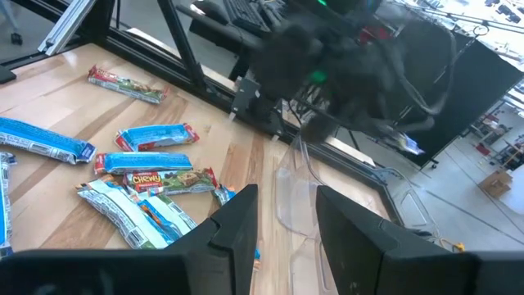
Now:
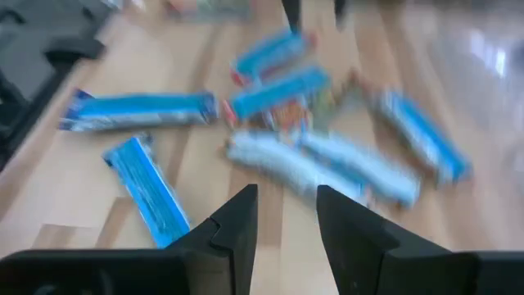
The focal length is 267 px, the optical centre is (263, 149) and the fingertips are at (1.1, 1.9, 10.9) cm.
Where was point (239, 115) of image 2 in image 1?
[106, 167]
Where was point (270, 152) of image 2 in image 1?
[116, 200]
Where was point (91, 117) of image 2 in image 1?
out of view
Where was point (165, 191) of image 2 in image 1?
[2, 202]
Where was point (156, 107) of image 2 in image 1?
[34, 137]
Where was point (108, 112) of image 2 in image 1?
out of view
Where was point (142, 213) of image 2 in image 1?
out of view
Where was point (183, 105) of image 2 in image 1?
[61, 144]
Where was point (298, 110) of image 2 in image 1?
[155, 179]
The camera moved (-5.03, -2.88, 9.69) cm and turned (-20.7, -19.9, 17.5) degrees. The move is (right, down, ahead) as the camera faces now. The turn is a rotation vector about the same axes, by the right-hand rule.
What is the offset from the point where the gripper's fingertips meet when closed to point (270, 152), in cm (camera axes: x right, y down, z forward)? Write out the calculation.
Match in image 1: (116, 200)
Lens distortion: small
Without the rotation = (116, 200) rotated by (20.7, 19.9, -17.5) degrees = (227, 126)
Shift in x = 227 - 270 = -43 px
Pixels from centre = 227 - 263 = -36 px
Depth = (focal length × move right - pixels from centre × move ahead) / shift = (267 × (-5.03) - (-36) × 9.69) / (-43) = (-1343.01 - (-348.84)) / (-43) = -994.17 / (-43) = 23.1 cm
Right of the camera = (x - centre x) × depth / focal length = (270 - 263) × 23.1 / 267 = 0.6 cm
Down from the camera = (y - centre y) × depth / focal length = (152 - 149) × 23.1 / 267 = 0.3 cm
Offset = (right, down, depth) - fingertips = (0.6, 0.3, 23.1) - (1.1, 1.9, 10.9) = (-0.5, -1.6, 12.2) cm
Between the fingers? no
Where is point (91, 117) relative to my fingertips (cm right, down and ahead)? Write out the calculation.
Match in image 1: out of view, so can't triangulate
Estimated depth ≈ 22.6 cm
Right of the camera ≈ -14.8 cm
Down from the camera ≈ -2.7 cm
Offset = (right, down, depth) - fingertips = (-14.8, -2.7, 22.6) - (1.1, 1.9, 10.9) = (-15.9, -4.6, 11.7) cm
Between the fingers? no
